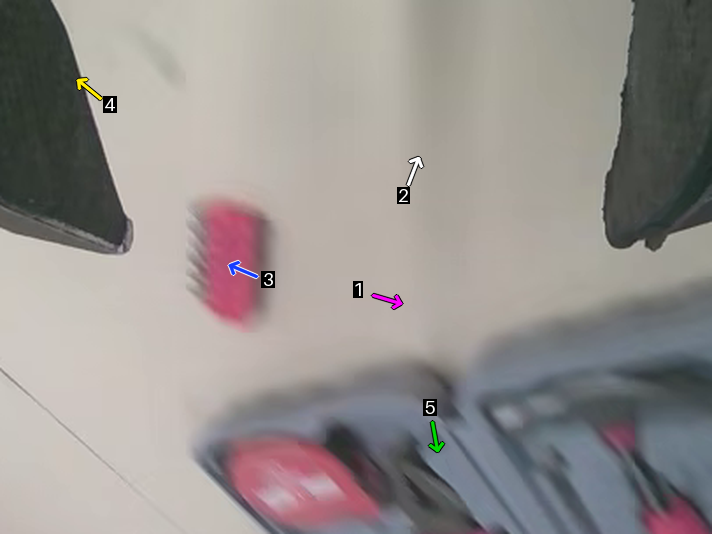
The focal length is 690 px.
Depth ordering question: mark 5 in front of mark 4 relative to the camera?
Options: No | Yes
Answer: No
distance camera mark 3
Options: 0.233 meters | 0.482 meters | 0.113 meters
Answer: 0.233 meters
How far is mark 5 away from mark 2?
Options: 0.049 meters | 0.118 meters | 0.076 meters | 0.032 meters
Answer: 0.118 meters
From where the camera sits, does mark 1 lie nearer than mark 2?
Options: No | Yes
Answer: No
